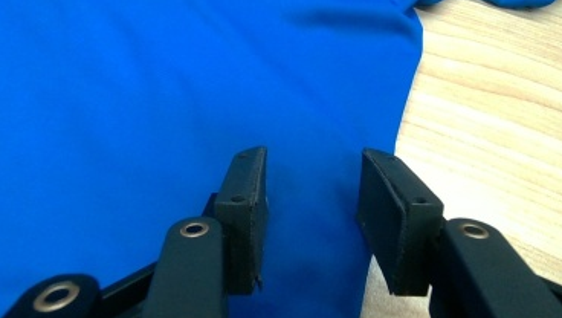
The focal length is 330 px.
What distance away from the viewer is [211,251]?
63mm

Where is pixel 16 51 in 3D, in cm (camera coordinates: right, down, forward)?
(-9.5, -3.9, 11.8)

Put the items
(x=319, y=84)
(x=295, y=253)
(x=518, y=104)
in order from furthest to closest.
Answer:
(x=518, y=104), (x=319, y=84), (x=295, y=253)

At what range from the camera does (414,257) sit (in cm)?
7.3

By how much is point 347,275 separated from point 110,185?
7.1 centimetres

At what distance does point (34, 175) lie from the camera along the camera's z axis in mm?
95

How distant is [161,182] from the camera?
0.317ft

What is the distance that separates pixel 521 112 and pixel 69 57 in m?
0.184

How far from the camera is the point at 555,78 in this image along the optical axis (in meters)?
0.154

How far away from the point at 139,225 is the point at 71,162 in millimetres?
29

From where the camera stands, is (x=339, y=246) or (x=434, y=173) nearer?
(x=339, y=246)

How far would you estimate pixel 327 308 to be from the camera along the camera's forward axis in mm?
85

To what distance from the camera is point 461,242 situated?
2.53 inches

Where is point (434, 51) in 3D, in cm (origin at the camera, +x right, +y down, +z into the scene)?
(7.2, -5.1, 15.4)

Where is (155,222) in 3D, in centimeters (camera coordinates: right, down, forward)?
(-3.5, 1.8, 9.2)

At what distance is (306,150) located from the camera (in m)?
0.105

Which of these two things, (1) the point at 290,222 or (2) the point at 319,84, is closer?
(1) the point at 290,222

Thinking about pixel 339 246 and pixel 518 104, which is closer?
pixel 339 246

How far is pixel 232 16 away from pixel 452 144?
0.347 feet

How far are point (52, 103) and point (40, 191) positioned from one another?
31mm

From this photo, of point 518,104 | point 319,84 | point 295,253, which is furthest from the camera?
point 518,104

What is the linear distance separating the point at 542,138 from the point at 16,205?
0.624 ft

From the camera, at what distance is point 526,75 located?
153 millimetres
